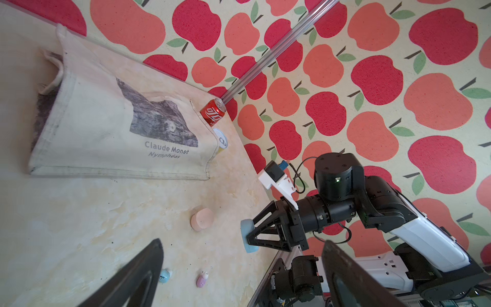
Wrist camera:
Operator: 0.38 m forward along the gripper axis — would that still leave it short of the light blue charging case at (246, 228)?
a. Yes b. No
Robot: b
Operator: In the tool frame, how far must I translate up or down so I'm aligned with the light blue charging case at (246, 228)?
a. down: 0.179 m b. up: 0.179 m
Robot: a
